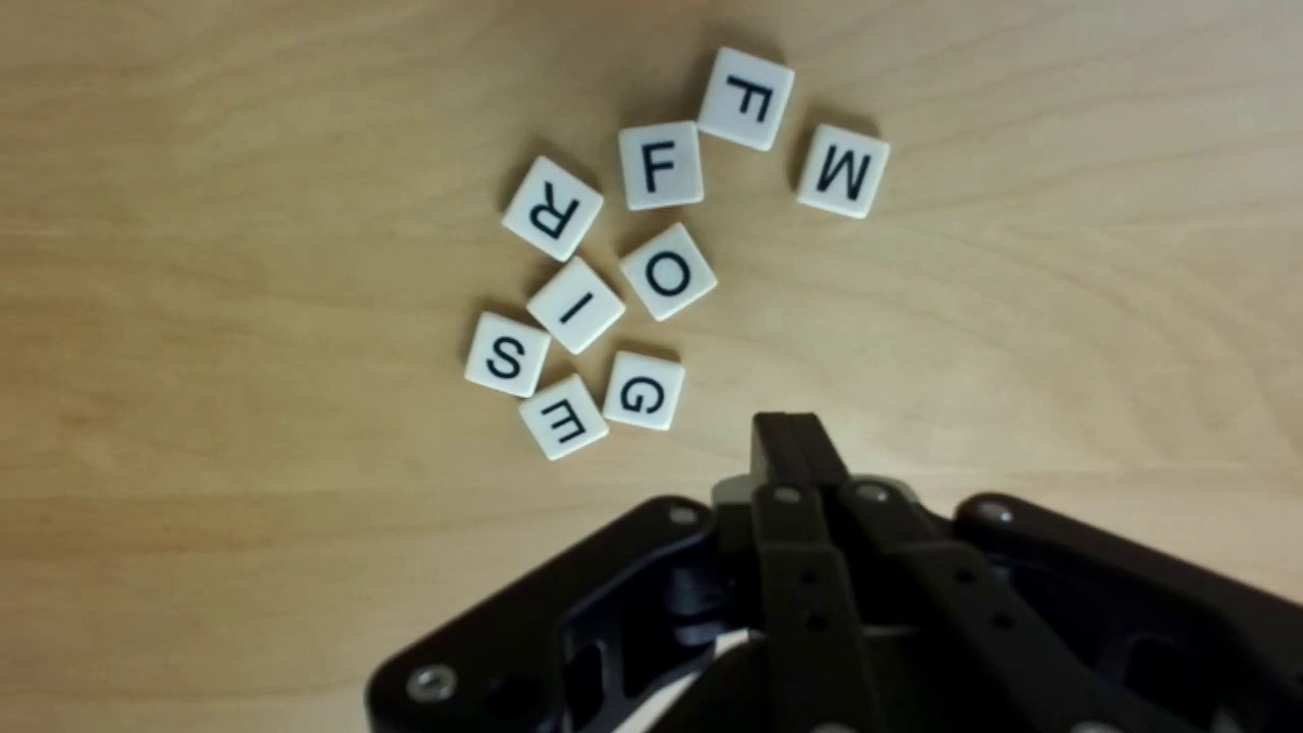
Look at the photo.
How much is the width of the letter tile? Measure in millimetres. 19 millimetres
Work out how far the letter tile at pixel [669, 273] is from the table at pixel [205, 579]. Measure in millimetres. 160 millimetres
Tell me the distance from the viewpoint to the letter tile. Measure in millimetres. 188 millimetres
